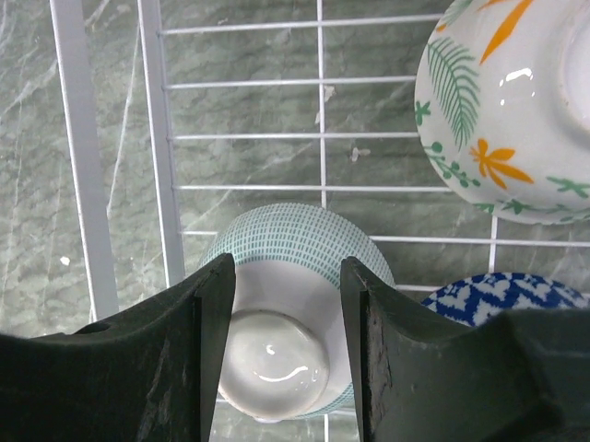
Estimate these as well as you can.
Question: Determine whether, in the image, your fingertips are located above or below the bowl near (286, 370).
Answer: above

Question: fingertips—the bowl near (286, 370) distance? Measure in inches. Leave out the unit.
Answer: 1.8

